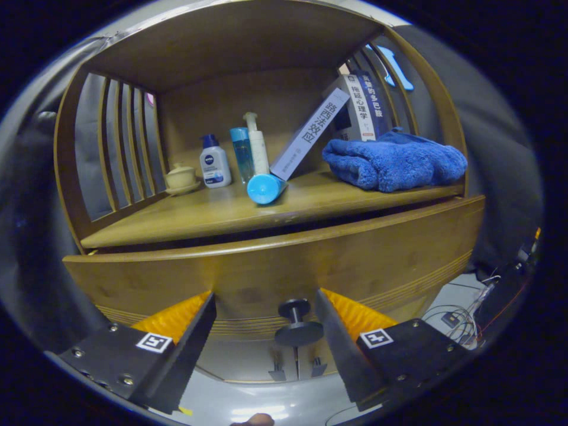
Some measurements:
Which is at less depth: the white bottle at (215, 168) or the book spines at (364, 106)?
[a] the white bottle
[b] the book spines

[b]

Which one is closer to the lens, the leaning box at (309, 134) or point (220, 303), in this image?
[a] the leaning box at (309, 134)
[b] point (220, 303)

[b]

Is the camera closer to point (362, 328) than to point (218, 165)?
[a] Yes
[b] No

[a]

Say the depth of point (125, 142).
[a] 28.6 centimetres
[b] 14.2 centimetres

[a]

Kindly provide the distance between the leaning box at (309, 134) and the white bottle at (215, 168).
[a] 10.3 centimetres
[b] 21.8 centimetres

[b]

